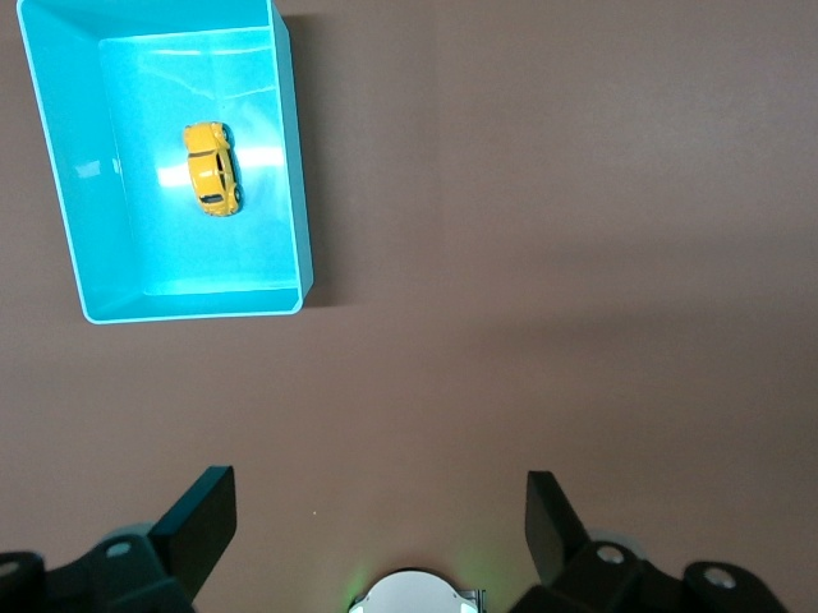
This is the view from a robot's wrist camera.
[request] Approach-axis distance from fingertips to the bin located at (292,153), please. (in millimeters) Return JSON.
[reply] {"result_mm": 383}
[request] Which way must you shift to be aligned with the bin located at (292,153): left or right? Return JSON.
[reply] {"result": "left"}
